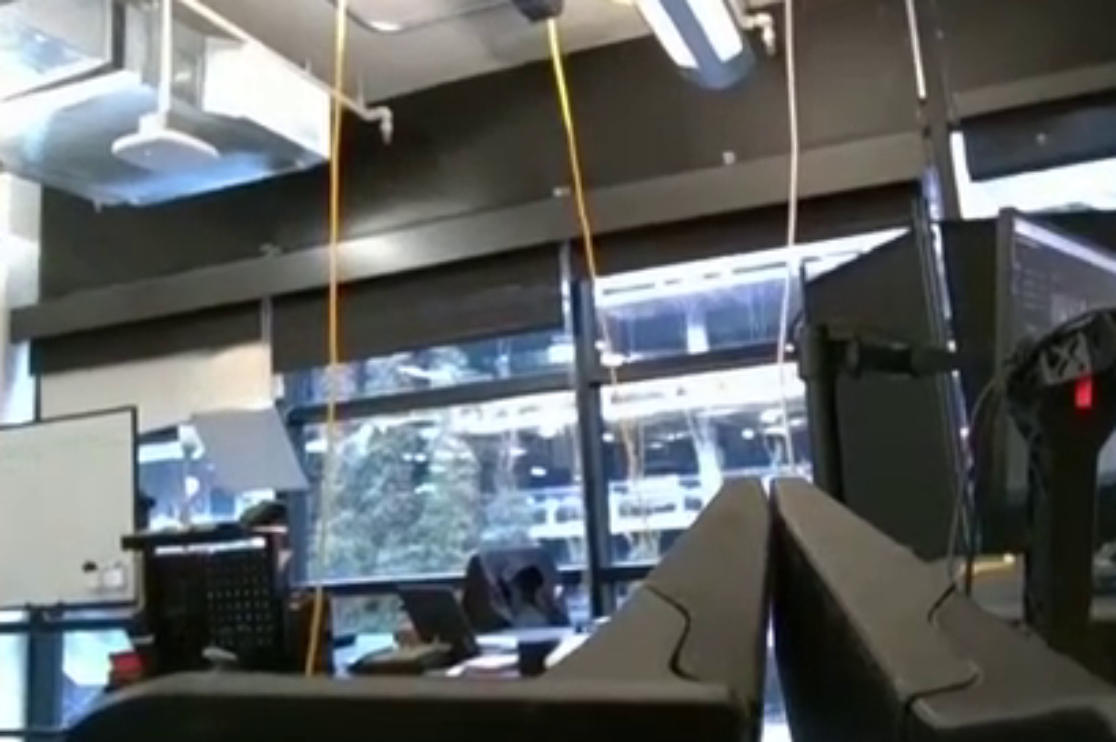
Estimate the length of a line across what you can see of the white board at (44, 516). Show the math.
Actual size ≈ 80.7 cm
Edges: (42, 420), (47, 603)
Apparent size = √((47 − 42)² + (603 − 420)²) = 183 px
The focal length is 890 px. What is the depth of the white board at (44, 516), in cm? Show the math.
Distance from the camera = focal length × actual size ÷ apparent size = 890 × 80.7 ÷ 183 = 392.5 cm
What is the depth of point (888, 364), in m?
1.341
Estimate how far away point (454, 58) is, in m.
3.739
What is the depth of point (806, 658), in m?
0.084
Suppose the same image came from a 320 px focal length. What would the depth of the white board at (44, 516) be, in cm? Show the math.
Distance from the camera = focal length × actual size ÷ apparent size = 320 × 80.7 ÷ 183 = 141.1 cm
